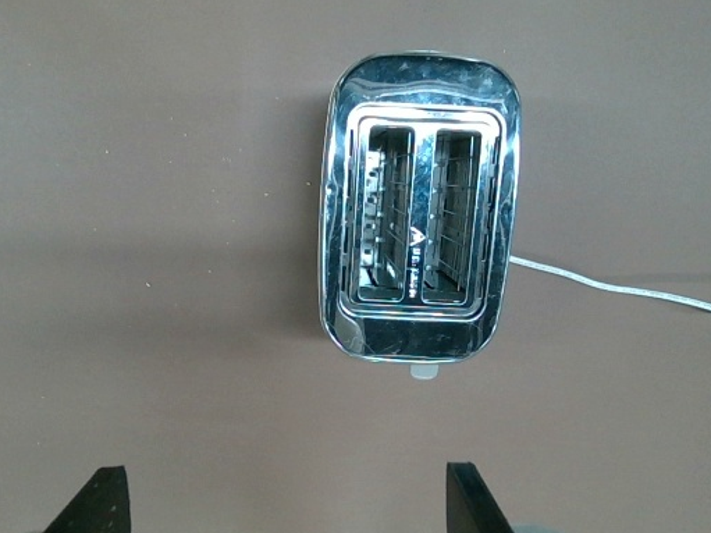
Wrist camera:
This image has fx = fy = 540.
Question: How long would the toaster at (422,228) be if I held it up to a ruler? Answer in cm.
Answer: Roughly 24.5 centimeters

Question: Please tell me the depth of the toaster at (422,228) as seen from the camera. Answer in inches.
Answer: Roughly 16.8 inches

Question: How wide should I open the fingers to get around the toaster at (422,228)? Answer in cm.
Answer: Roughly 15.4 centimeters

